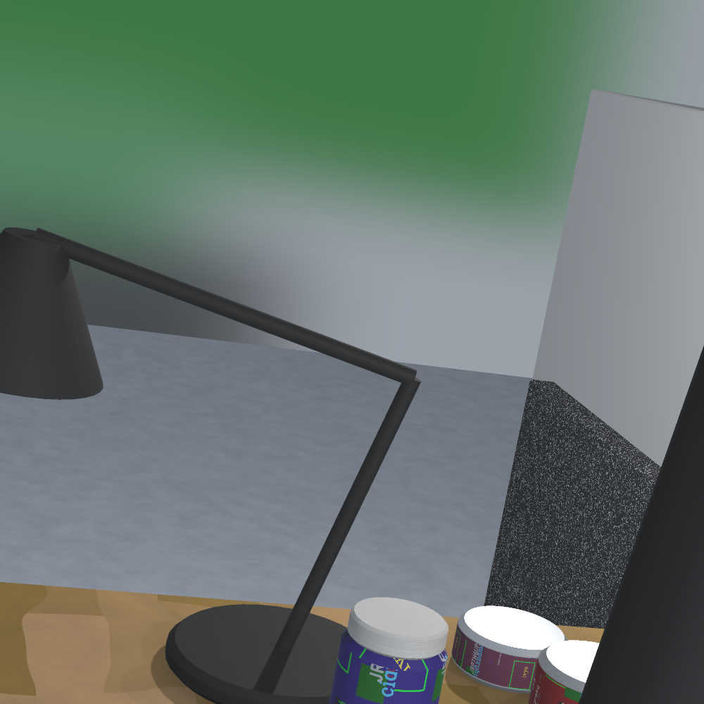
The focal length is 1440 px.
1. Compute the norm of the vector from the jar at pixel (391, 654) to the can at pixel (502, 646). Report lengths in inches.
Approx. 8.5 inches
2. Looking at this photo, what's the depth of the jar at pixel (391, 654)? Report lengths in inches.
Approx. 33.9 inches
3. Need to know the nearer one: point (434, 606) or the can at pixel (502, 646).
The can at pixel (502, 646)
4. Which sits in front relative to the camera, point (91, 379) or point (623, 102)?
Point (91, 379)
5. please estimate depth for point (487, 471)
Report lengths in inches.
Approx. 171.7 inches
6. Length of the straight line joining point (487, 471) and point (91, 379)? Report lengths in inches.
Approx. 136.8 inches
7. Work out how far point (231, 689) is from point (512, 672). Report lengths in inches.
Approx. 8.7 inches
